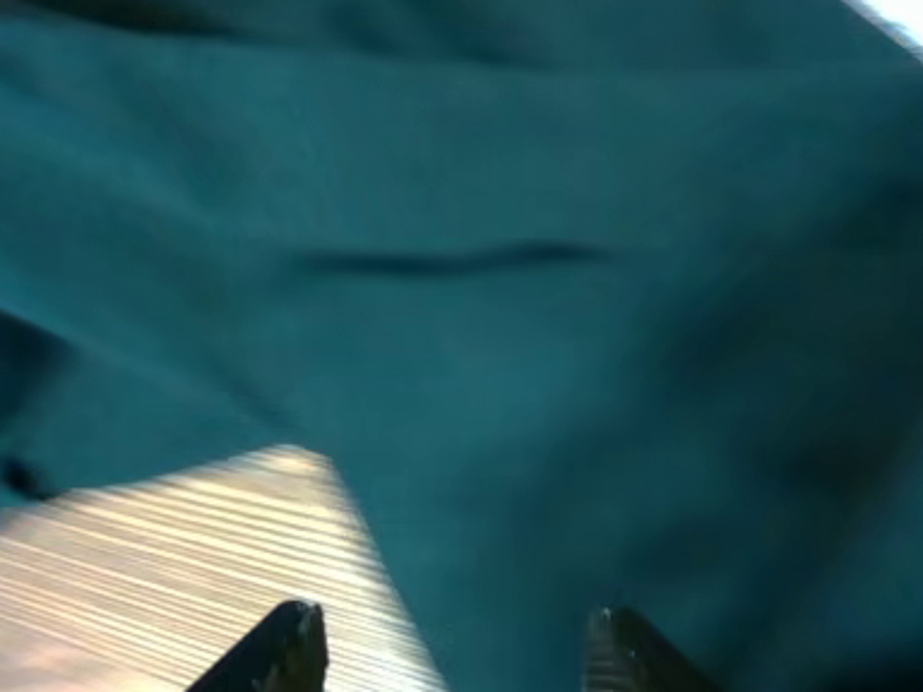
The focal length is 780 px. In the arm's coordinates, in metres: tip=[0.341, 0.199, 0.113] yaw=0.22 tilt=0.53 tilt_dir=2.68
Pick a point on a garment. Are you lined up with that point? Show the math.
Garment: pixel (510, 215)
Going straight down, the gripper lands at: (645, 447)
Error right in the image ~ -0.037 m
Error up in the image ~ 0.062 m
Image right, in the arm's axes = (cos(yaw), sin(yaw)) = (cos(0.22), sin(0.22)) = (0.976, 0.218)
Image up, in the arm's axes = (-sin(yaw), cos(yaw)) = (-0.218, 0.976)
Move = error right * image right + error up * image up = -0.037 * (0.976, 0.218) + 0.062 * (-0.218, 0.976) = (-0.050, 0.052) m
Target = tip + move = (0.341, 0.199) + (-0.050, 0.052) = (0.291, 0.251) m
Length of the move = sqrt((-0.050)**2 + 0.052**2) = 0.072 m
Lined up (within 0.02 m)? 0.072 >= 0.02, so no
